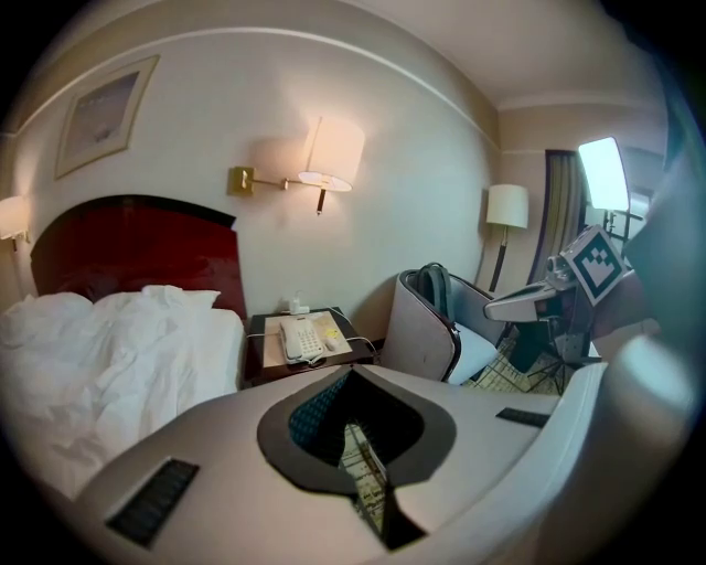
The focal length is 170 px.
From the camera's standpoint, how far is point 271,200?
71.3 cm

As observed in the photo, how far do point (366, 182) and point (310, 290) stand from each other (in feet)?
2.306

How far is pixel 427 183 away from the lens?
3.424 feet

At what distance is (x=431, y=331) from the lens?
2.452 feet

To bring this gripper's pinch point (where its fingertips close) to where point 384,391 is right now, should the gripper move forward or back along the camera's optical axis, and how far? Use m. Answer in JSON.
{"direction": "back", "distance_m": 0.039}

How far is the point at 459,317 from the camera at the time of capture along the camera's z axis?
3.968 feet

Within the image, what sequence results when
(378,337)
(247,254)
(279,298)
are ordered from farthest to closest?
(378,337)
(279,298)
(247,254)

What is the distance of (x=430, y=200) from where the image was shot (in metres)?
1.104

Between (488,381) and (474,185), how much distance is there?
69.81 inches

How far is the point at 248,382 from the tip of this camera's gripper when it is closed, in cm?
59.0

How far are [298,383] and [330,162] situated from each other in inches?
27.23

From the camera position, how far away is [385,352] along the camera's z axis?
118.0 cm

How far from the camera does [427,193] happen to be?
107.0 cm

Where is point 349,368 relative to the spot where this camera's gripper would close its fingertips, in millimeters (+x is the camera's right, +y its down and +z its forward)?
(-8, 4, -11)

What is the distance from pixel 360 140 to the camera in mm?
598

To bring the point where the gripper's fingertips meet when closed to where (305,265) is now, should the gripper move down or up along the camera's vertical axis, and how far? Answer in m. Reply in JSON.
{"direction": "up", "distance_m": 0.125}

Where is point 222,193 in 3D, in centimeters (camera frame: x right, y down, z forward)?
(-58.1, -38.8, 60.6)

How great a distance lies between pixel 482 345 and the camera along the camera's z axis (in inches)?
35.65

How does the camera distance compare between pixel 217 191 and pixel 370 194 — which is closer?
pixel 217 191

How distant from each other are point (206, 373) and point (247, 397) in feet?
1.630

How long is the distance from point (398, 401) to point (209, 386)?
51.1 centimetres

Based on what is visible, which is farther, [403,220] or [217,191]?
[403,220]

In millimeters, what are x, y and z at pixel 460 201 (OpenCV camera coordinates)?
(985, -686, 1247)

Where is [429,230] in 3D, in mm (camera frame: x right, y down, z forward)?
(616, -374, 1188)

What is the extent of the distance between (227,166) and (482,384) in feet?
7.048

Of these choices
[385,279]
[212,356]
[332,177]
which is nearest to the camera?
[212,356]

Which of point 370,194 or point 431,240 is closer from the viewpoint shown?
point 370,194
